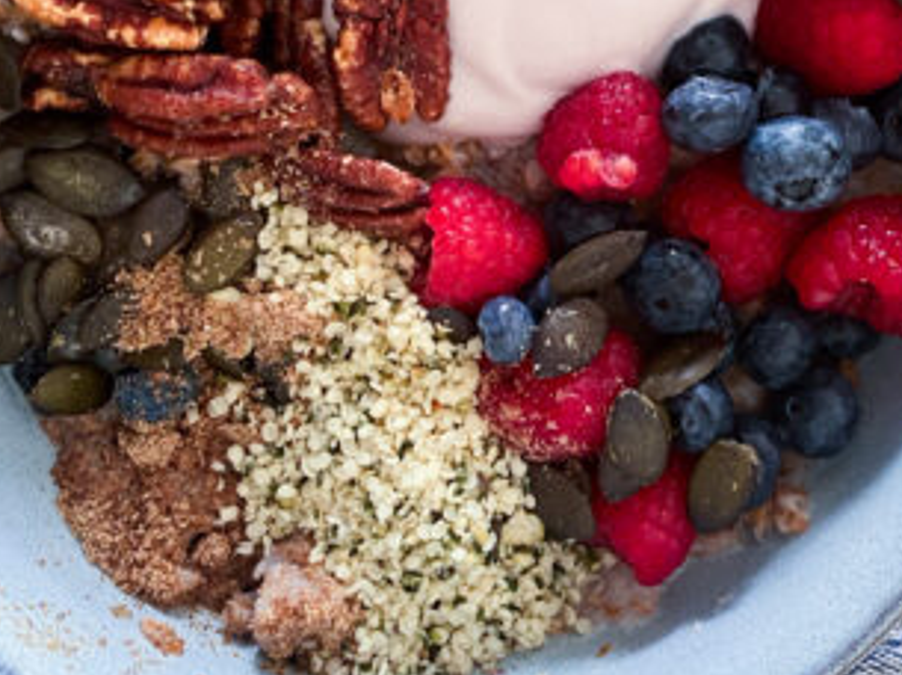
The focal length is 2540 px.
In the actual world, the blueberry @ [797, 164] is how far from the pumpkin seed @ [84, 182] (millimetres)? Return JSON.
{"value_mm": 87}
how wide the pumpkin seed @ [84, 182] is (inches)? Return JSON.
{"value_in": 0.3}
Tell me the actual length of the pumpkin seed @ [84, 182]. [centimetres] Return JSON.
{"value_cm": 1.4}
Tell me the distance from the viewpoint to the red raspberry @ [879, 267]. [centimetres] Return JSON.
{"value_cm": 30.8}
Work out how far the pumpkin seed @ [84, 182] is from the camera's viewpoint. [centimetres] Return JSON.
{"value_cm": 31.2}
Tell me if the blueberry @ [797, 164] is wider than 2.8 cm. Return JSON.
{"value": false}
